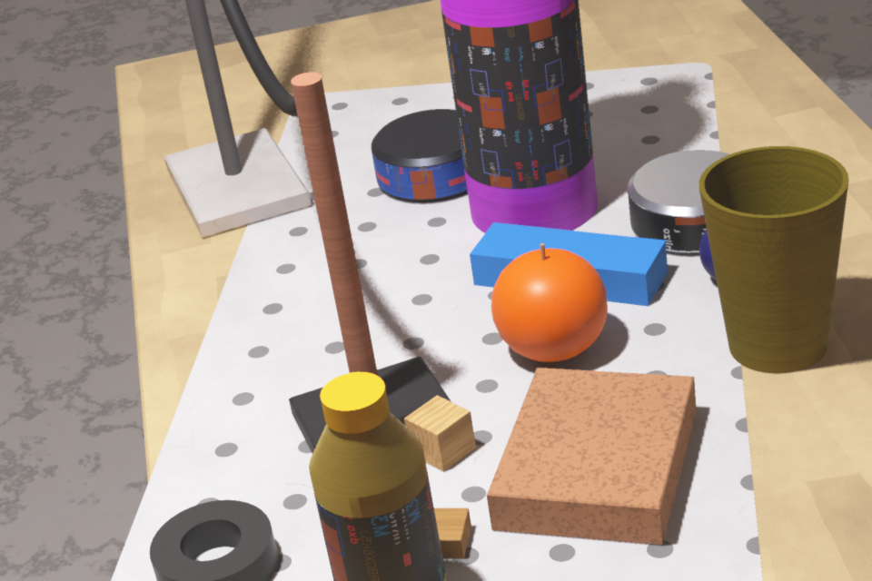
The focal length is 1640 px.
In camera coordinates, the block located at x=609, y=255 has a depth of 102.3 cm.
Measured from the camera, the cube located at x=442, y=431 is 88.9 cm away.
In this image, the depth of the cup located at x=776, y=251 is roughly 88.1 cm.
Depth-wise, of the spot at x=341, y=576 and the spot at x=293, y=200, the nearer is the spot at x=341, y=576.
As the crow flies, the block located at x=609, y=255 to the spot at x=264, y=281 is 23.6 cm.
